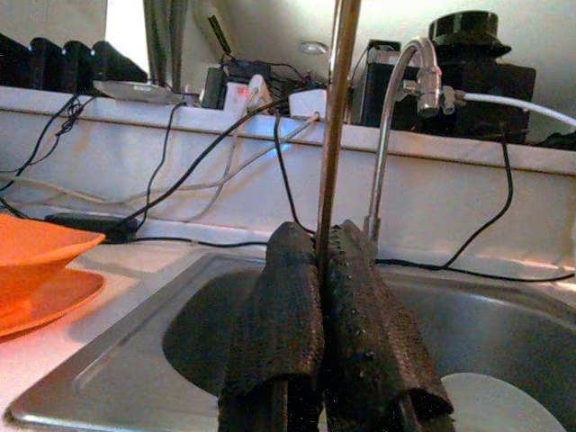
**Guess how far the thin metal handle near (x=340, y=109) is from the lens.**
69 mm

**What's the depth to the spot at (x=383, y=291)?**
69 mm

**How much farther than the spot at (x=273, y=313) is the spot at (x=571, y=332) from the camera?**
370 mm

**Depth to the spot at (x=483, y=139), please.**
602 mm

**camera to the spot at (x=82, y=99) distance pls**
599 mm

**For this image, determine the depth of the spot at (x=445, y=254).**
633 mm

